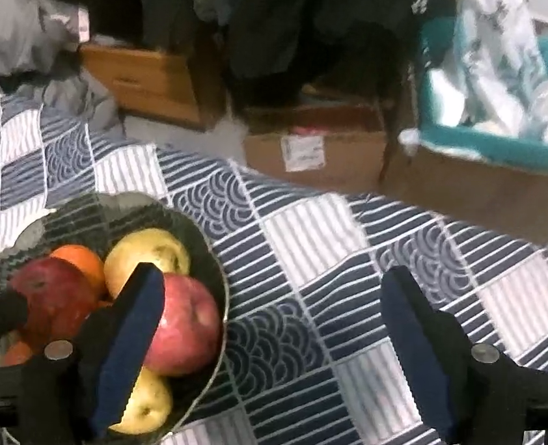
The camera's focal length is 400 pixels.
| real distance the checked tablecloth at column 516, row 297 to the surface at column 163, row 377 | 292mm. |
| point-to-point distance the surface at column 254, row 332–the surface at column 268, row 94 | 609mm. |
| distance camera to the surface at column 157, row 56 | 785mm. |
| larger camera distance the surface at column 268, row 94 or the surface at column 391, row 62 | The surface at column 268, row 94. |
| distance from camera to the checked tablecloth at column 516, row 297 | 303mm. |
